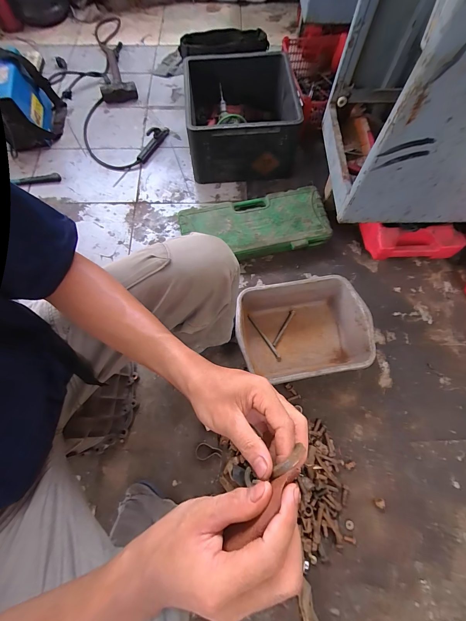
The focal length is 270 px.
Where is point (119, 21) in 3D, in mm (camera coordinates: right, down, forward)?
(-545, -1389, 1309)

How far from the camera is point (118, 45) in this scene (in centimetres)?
123.2

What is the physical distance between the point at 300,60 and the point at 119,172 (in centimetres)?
94.8

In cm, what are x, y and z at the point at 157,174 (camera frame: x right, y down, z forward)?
(-28.9, -52.4, 104.7)

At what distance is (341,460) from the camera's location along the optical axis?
69.7cm

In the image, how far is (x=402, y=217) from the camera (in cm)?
72.6

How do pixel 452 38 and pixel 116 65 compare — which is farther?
pixel 116 65

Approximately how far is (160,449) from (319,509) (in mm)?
418

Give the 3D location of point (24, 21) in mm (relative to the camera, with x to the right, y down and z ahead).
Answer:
(-940, -1300, 1226)

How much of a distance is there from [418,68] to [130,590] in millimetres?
731

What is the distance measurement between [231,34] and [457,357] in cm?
138.6

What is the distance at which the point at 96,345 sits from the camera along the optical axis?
40.0cm

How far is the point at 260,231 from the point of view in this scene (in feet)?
2.878

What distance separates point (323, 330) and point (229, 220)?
460mm

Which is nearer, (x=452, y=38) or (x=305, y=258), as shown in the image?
(x=452, y=38)

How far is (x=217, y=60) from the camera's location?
929 millimetres

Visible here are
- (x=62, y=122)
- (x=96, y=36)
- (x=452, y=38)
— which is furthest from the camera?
(x=96, y=36)

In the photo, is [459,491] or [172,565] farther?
[459,491]

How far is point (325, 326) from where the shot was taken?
83.3 cm

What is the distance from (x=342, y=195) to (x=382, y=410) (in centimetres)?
60.2

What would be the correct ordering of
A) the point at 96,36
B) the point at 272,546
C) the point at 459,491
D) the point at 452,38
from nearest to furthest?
the point at 272,546
the point at 452,38
the point at 459,491
the point at 96,36

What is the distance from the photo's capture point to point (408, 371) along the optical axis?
0.797 m

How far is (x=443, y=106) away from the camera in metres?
0.473
